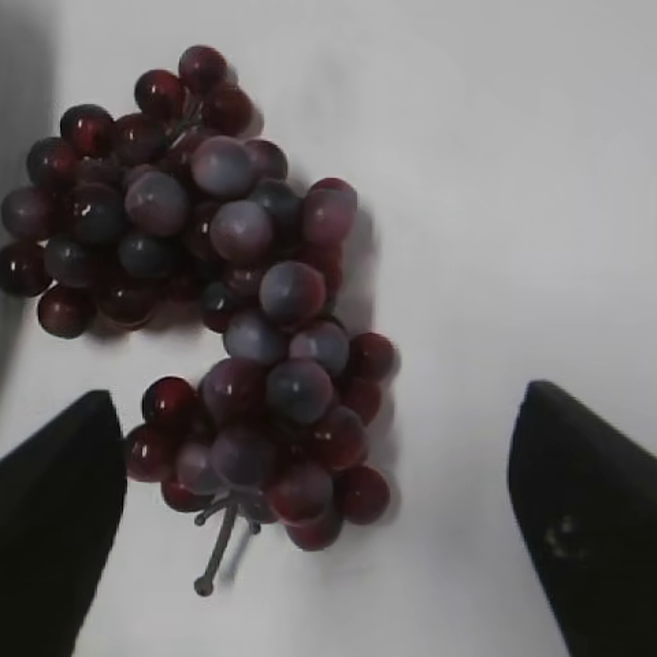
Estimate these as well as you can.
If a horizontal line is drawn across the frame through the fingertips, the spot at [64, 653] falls below it.
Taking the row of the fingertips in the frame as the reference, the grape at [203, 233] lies above it.
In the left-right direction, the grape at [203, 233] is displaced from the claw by 3.4 cm to the left.
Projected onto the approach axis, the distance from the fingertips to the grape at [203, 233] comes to 9.7 cm.
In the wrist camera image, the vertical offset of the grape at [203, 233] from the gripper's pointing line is 0.8 cm up.
